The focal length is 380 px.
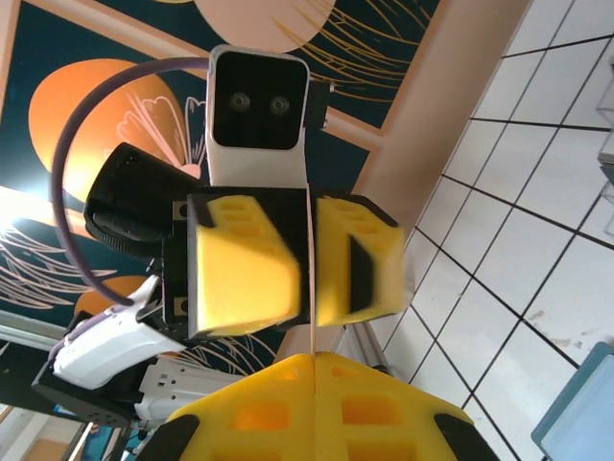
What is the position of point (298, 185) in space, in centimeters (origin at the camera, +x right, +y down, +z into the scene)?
(-0.4, -2.5, 19.2)

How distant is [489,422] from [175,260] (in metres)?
0.364

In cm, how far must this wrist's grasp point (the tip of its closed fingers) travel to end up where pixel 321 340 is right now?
76.1

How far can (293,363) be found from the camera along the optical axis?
83 mm

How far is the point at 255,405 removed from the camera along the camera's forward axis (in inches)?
2.75

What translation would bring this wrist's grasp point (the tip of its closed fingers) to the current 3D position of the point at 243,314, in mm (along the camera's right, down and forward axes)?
(-20, -11, 17)

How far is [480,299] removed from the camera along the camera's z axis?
45.3 centimetres

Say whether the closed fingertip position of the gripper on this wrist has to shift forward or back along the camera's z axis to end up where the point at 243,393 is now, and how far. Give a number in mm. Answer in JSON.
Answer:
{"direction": "back", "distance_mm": 22}

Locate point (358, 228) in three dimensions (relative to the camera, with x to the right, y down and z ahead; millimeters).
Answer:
(18, -2, 136)

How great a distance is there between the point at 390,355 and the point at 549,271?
29.3cm

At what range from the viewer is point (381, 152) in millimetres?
699

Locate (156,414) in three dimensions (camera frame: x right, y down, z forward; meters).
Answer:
(-0.177, 0.213, 0.445)

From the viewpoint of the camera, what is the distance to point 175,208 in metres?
0.183

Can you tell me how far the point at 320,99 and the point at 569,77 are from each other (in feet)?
1.357

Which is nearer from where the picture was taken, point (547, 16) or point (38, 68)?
point (547, 16)

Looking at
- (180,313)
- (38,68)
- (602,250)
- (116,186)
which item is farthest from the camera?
(38,68)

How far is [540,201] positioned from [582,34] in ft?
0.694

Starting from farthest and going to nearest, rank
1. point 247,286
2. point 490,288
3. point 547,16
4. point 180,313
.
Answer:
point 547,16
point 490,288
point 180,313
point 247,286

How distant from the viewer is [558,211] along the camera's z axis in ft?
1.273

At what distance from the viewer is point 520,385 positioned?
1.182 feet

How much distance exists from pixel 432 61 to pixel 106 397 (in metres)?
0.697

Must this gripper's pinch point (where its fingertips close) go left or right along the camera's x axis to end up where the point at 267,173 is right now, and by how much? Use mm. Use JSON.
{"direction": "left", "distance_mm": 21}

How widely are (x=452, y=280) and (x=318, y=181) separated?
309mm

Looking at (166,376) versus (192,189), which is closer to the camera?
(192,189)

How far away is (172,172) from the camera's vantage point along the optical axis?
24.7 cm

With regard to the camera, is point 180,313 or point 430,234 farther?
point 430,234

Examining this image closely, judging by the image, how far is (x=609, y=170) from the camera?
0.270 m
